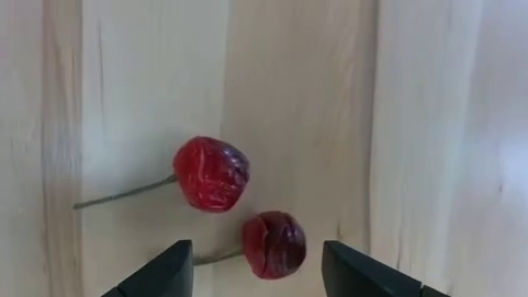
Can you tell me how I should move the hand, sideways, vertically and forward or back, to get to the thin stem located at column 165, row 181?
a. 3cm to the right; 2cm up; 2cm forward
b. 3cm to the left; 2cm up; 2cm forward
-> b
